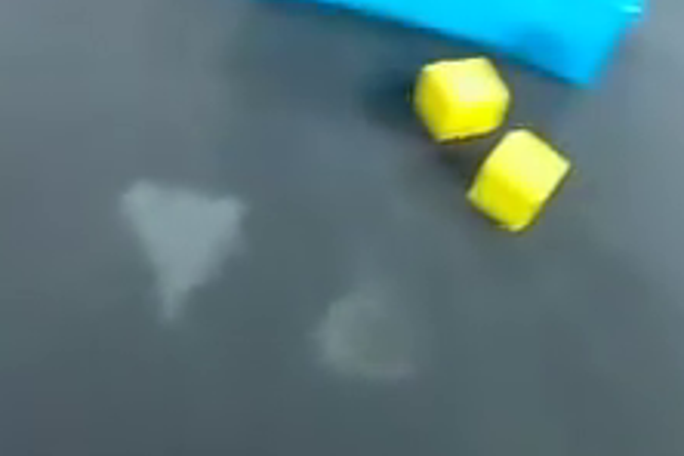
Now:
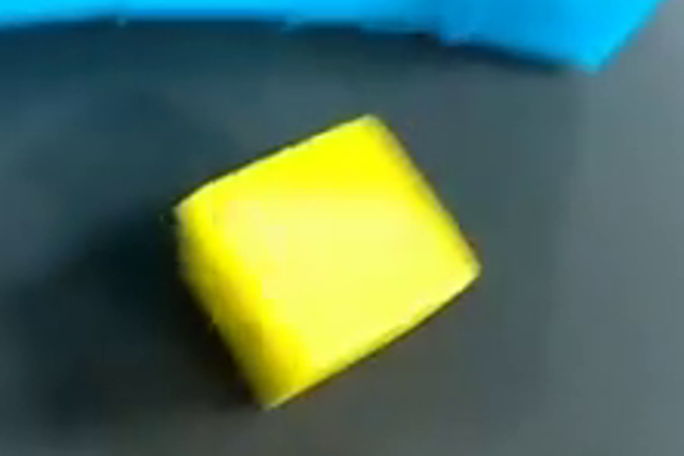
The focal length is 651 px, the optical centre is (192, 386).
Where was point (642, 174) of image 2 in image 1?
[598, 128]
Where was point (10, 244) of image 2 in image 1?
[363, 76]
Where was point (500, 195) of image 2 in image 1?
[532, 114]
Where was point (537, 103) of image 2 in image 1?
[557, 93]
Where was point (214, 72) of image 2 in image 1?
[440, 52]
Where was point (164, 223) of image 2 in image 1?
[415, 87]
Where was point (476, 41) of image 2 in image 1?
[537, 67]
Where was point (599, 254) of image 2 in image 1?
[569, 143]
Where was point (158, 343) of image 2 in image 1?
[407, 115]
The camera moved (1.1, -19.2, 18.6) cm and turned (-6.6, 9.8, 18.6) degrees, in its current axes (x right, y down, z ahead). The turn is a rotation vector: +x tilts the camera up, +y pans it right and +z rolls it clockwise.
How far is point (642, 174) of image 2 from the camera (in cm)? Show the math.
In image 1: (598, 128)
Lens distortion: too large to triangulate
Depth ≈ 12.1 cm
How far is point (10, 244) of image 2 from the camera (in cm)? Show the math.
In image 1: (363, 76)
Lens distortion: too large to triangulate
Depth ≈ 11.8 cm
